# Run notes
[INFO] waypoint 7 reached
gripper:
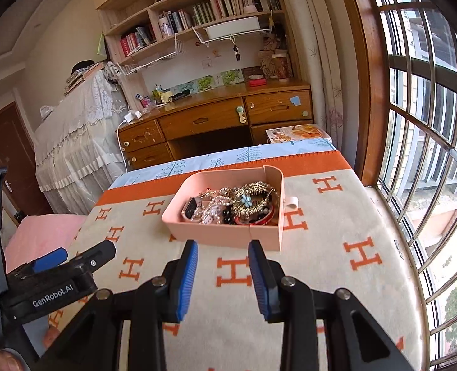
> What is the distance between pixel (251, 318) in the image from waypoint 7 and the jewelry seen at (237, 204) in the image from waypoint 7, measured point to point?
171 mm
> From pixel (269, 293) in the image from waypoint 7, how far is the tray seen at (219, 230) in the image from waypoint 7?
173 mm
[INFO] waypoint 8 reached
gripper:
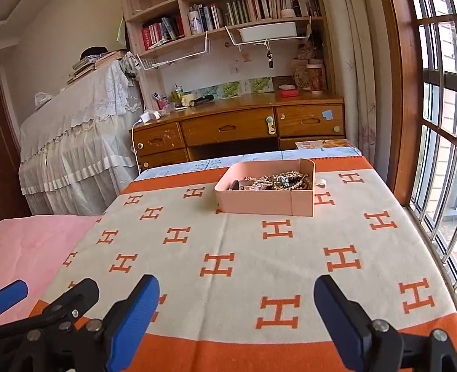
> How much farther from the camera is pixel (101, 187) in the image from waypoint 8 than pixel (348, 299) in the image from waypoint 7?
1345 mm
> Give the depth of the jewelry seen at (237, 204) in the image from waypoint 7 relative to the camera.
295 mm
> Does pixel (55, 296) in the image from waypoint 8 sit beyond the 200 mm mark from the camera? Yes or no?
Yes
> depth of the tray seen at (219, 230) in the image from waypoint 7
239 mm
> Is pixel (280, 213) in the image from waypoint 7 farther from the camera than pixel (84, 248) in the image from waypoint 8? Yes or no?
No
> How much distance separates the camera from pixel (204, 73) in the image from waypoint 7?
1266 mm
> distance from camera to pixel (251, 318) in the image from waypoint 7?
170 mm
